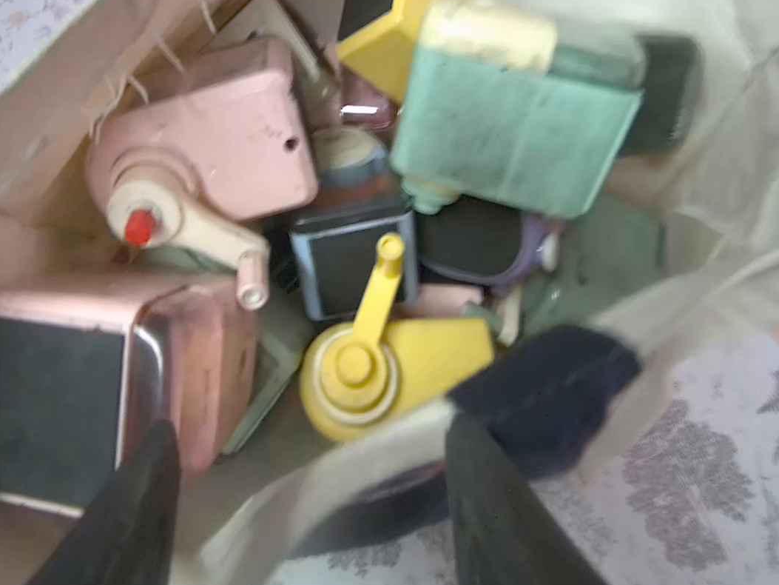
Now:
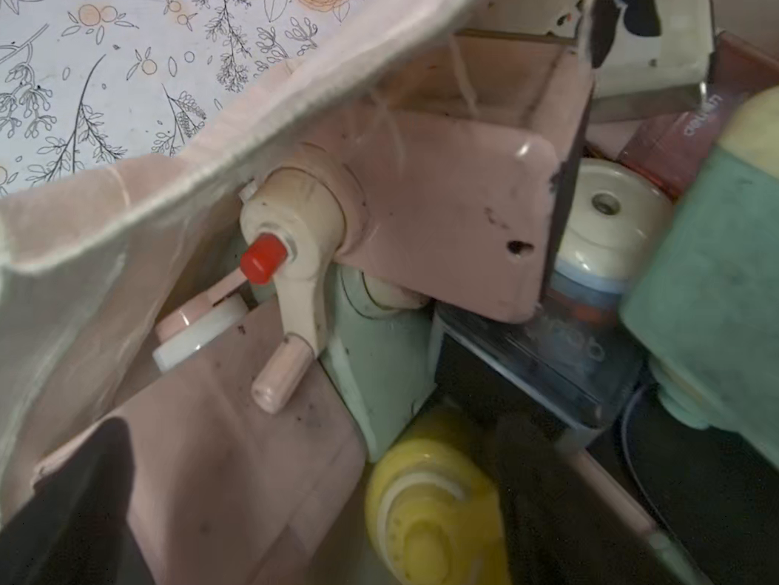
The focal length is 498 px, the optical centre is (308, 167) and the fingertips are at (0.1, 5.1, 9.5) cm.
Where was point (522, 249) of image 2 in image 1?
[294, 144]
